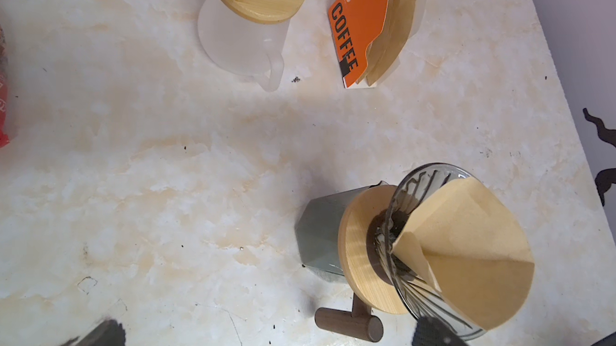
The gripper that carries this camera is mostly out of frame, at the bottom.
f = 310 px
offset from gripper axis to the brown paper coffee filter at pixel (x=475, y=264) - right by 15.9 cm, down by 8.0 cm
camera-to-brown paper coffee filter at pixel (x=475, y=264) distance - 23.3 cm
